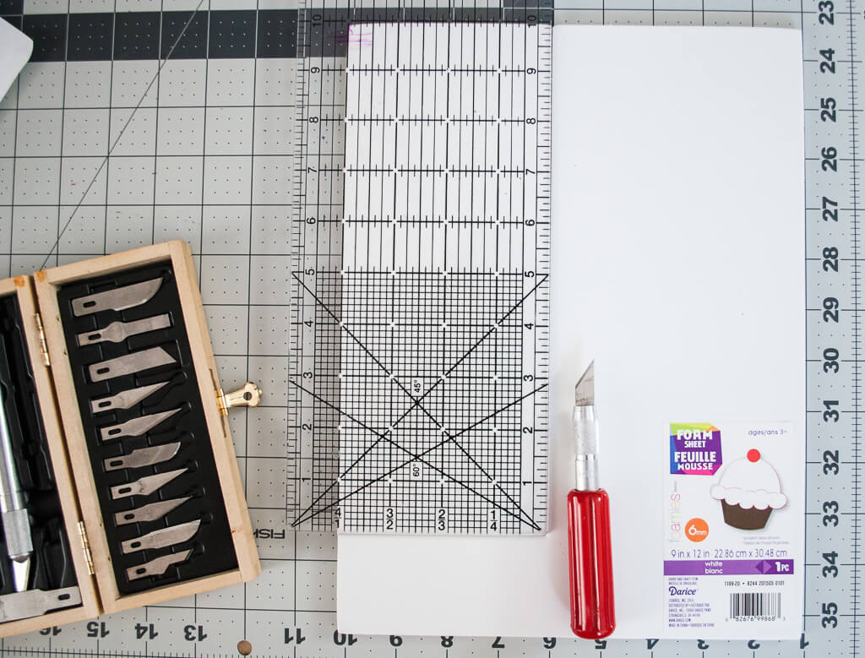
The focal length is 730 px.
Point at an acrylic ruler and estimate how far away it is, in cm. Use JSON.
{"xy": [436, 285], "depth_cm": 36.0}
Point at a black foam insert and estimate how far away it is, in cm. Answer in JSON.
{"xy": [166, 432], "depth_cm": 35.6}
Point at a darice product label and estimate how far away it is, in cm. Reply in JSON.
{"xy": [732, 531], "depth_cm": 35.8}
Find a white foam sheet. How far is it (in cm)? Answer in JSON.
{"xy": [636, 312], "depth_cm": 36.1}
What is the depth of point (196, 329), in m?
0.356
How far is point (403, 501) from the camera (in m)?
0.357
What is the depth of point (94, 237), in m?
0.378
